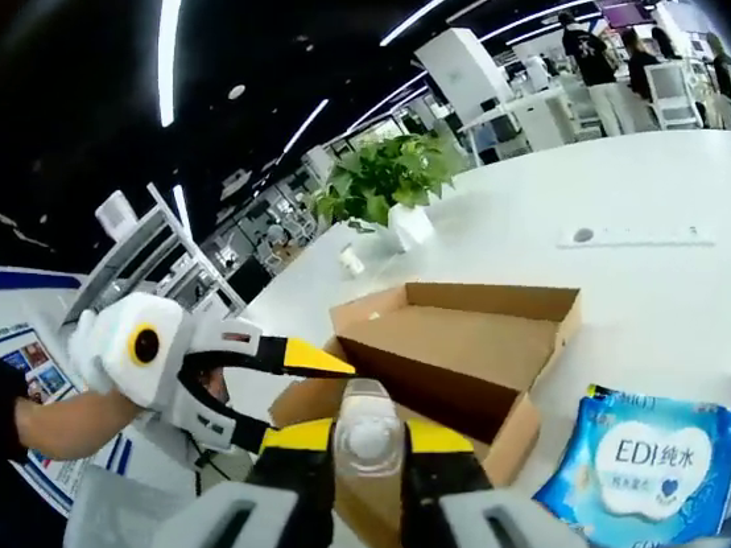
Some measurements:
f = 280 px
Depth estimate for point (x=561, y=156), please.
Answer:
Depth: 62.8 cm.
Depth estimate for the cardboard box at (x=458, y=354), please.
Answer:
Depth: 24.7 cm.
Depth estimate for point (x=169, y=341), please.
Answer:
Depth: 15.2 cm.
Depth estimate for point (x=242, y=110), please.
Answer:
Depth: 312.7 cm.
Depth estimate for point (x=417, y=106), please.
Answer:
Depth: 531.1 cm.
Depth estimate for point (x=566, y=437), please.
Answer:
Depth: 17.0 cm.
